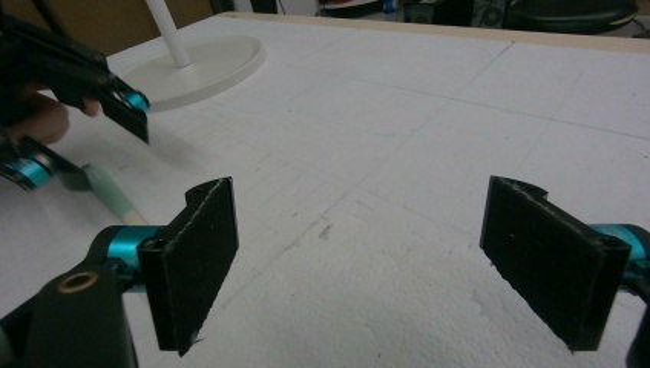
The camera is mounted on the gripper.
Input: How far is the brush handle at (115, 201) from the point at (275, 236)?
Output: Somewhere around 13.1 centimetres.
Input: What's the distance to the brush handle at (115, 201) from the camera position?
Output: I'd estimate 23.6 centimetres.
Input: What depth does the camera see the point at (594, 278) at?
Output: About 6.0 centimetres.
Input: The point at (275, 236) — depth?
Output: Estimated at 18.8 centimetres.
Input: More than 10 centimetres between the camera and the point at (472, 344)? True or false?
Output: True
